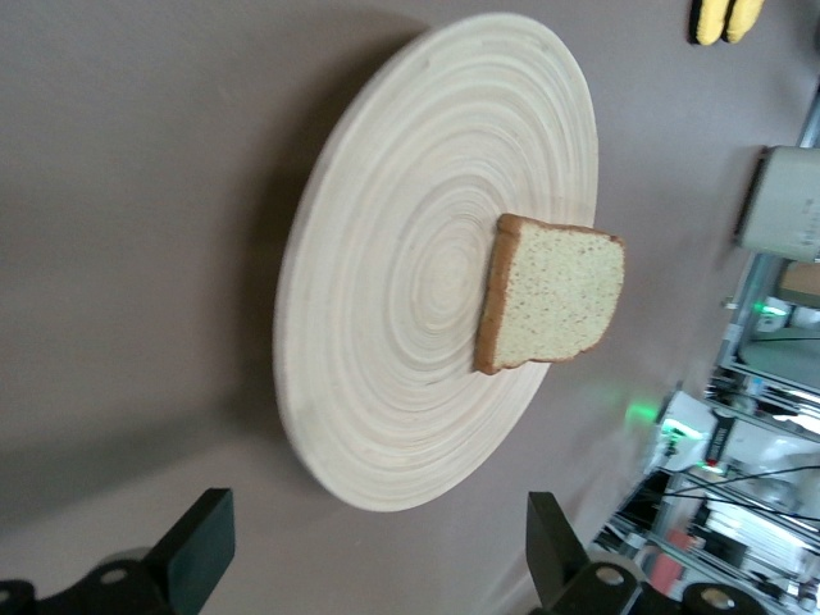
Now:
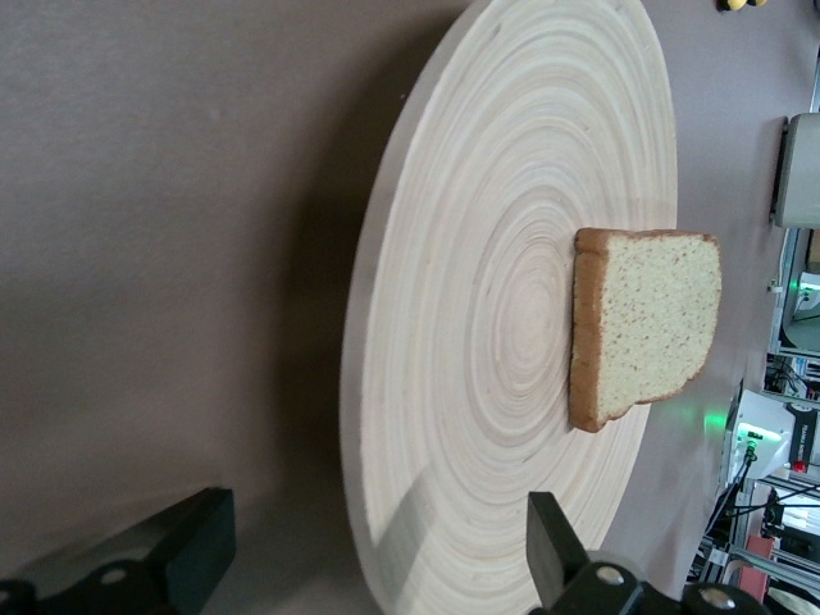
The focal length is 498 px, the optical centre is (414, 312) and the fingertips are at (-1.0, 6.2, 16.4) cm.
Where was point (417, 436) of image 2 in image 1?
[335, 336]
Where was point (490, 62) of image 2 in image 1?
[420, 84]
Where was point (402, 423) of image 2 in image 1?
[323, 321]
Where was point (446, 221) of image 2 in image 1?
[377, 189]
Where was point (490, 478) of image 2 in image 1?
[394, 387]
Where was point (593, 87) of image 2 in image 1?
[523, 105]
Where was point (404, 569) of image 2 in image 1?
[310, 419]
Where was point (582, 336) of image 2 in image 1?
[492, 298]
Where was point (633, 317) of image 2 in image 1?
[536, 290]
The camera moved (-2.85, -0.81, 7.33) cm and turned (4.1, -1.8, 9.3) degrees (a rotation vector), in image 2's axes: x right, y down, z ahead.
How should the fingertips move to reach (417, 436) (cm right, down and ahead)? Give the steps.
Same point in image 1: (335, 336)
Lens distortion: small
Corrected for the turn = (335, 336) rotated by (-4.1, 1.8, -9.3) degrees = (358, 383)
Parallax in x = 358 − 417 = -59 px
Pixels from centre = 358 − 414 = -56 px
Depth = (focal length × move right − pixels from centre × move ahead) ÷ parallax = (498 × (-2.85) − (-56) × 7.33) ÷ (-59) = (-1419.3 − (-410.48)) ÷ (-59) = -1008.82 ÷ (-59) = 17.1 cm
Right of the camera = (x − centre x) × depth ÷ focal length = (417 − 414) × 17.1 ÷ 498 = 0.1 cm
Down from the camera = (y − centre y) × depth ÷ focal length = (436 − 312) × 17.1 ÷ 498 = 4.3 cm
From the fingertips = (right, down, depth) − fingertips = (0.1, 4.3, 17.1) − (-1.0, 6.2, 16.4) = (1.1, -1.9, 0.7) cm
Between the fingers? no
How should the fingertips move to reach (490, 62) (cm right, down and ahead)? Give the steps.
Same point in image 1: (420, 84)
Lens distortion: small
Corrected for the turn = (420, 84) rotated by (-4.1, 1.8, -9.3) degrees = (402, 126)
Parallax in x = 402 − 490 = -88 px
Pixels from centre = 402 − 414 = -12 px
Depth = (focal length × move right − pixels from centre × move ahead) ÷ parallax = (498 × (-2.85) − (-12) × 7.33) ÷ (-88) = (-1419.3 − (-87.96)) ÷ (-88) = -1331.34 ÷ (-88) = 15.1 cm
Right of the camera = (x − centre x) × depth ÷ focal length = (490 − 414) × 15.1 ÷ 498 = 2.3 cm
Down from the camera = (y − centre y) × depth ÷ focal length = (62 − 312) × 15.1 ÷ 498 = -7.6 cm
From the fingertips = (right, down, depth) − fingertips = (2.3, -7.6, 15.1) − (-1.0, 6.2, 16.4) = (3.3, -13.8, -1.3) cm
Between the fingers? no
